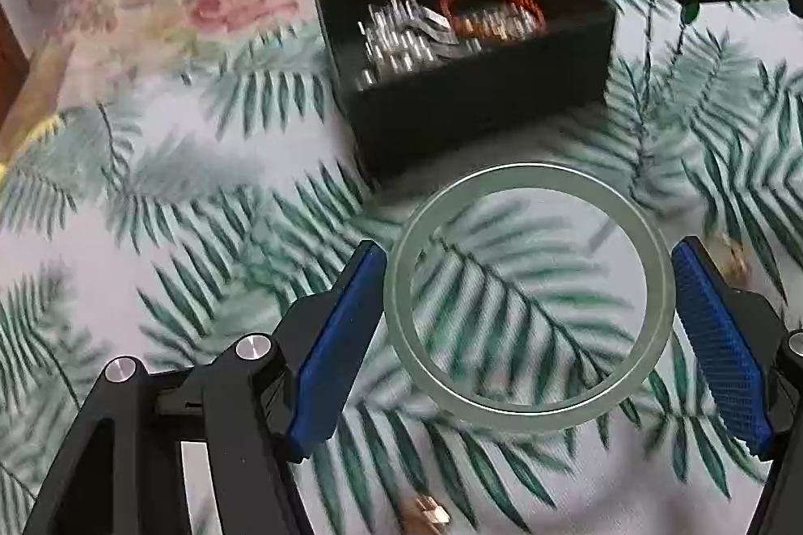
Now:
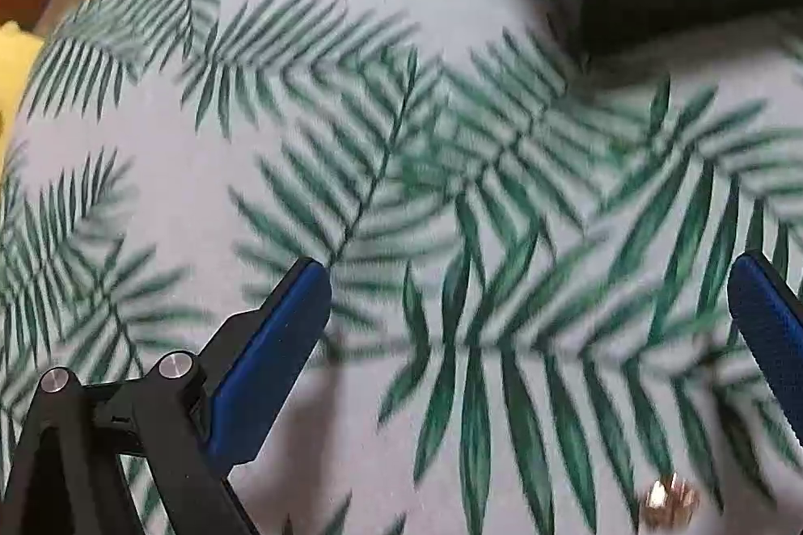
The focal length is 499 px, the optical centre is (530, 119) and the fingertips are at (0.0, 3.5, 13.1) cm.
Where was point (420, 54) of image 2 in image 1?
[261, 188]
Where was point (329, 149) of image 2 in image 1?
[201, 259]
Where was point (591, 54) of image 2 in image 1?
[379, 179]
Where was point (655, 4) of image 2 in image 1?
[433, 133]
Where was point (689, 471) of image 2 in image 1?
[441, 490]
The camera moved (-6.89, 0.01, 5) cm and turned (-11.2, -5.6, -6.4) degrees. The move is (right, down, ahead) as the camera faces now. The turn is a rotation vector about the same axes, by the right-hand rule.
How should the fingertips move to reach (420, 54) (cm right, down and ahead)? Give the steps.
In image 1: (261, 188)
Lens distortion: too large to triangulate
Depth by eye ≈ 17.9 cm
Right of the camera = (x - centre x) * depth / focal length = (420 - 530) * 17.9 / 499 = -3.9 cm
Down from the camera = (y - centre y) * depth / focal length = (54 - 119) * 17.9 / 499 = -2.3 cm
From the fingertips = (right, down, depth) - fingertips = (-3.9, -2.3, 17.9) - (0.0, 3.5, 13.1) = (-3.9, -5.8, 4.8) cm
Would closing now pinch that exact spot? no
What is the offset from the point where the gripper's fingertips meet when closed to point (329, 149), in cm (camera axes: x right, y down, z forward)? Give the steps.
In image 1: (201, 259)
Lens distortion: too large to triangulate
Depth by eye ≈ 15.6 cm
Right of the camera ≈ -6.7 cm
Down from the camera ≈ 1.0 cm
From the fingertips = (right, down, depth) - fingertips = (-6.7, 1.0, 15.6) - (0.0, 3.5, 13.1) = (-6.7, -2.5, 2.5) cm
Would closing now pinch that exact spot? no
